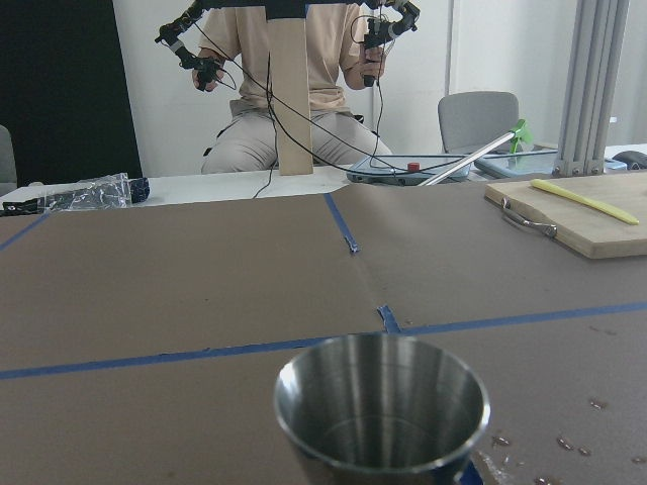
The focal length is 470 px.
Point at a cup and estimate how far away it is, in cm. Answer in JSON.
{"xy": [376, 408], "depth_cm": 12.4}
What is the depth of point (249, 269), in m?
0.461
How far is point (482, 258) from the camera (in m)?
0.458
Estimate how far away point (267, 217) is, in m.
0.609
